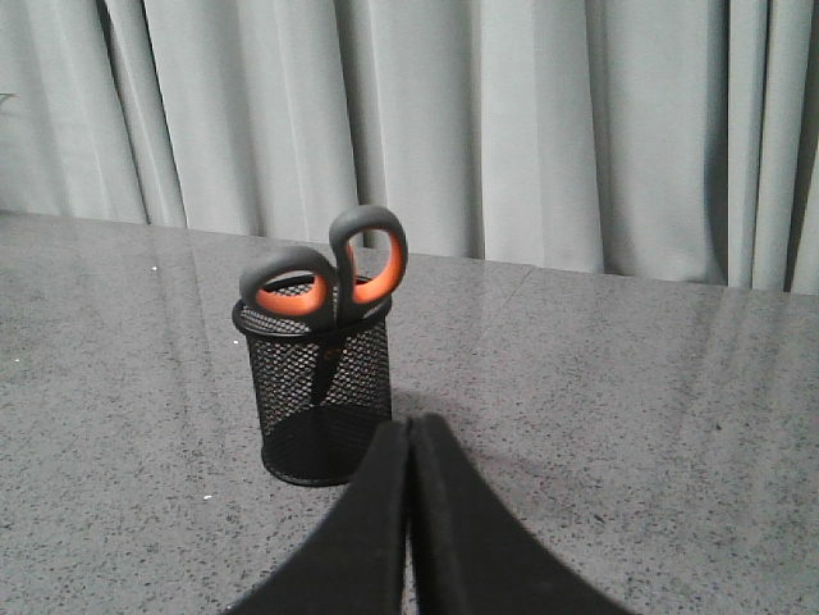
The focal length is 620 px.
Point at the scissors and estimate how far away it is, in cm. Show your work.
Location: (311, 308)
Endpoints: (267, 314), (404, 237)
Size in the image = √((404 - 267)² + (314 - 237)²) = 157 px
Real size ≈ 7.4 cm
Depth = focal length · real size / size in the image = 620 · 7.4 / 157 = 29.2 cm
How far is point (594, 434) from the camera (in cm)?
38.7
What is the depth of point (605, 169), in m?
0.648
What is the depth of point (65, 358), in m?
0.507
